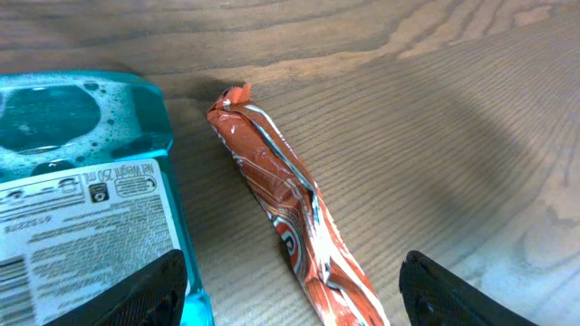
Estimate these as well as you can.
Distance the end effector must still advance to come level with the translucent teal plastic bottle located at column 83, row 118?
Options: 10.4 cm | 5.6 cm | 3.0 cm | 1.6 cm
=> 3.0 cm
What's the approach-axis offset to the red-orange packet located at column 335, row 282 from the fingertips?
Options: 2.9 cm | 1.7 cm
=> 2.9 cm
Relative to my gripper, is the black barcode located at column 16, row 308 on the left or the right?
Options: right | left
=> left
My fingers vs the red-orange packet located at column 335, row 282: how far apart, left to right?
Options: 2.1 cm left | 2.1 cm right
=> 2.1 cm right
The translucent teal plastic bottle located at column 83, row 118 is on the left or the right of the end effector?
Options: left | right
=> left
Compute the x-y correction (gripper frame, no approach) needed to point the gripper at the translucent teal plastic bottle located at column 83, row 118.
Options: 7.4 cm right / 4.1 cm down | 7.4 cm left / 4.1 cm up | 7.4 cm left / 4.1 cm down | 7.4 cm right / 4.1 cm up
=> 7.4 cm left / 4.1 cm up
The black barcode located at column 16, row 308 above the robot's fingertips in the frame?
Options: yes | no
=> no
